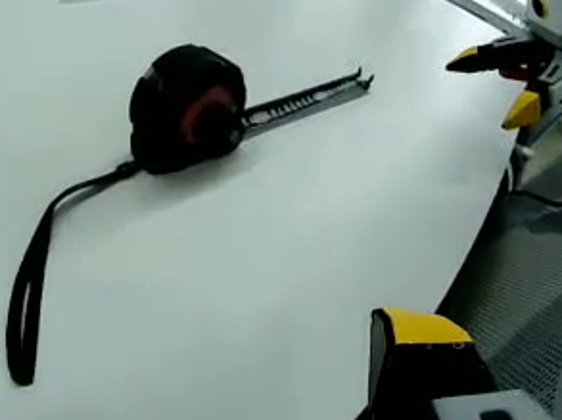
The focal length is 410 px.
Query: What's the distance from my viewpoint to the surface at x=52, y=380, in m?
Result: Around 0.164 m.
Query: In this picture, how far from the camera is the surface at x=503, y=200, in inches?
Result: The camera is 16.3 in from the surface at x=503, y=200.
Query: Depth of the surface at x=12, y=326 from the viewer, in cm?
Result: Roughly 16.7 cm from the viewpoint.
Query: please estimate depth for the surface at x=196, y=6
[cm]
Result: The depth is 57.7 cm.
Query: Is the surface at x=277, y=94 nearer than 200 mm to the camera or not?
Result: no
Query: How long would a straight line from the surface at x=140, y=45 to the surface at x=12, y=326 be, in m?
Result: Around 0.365 m.
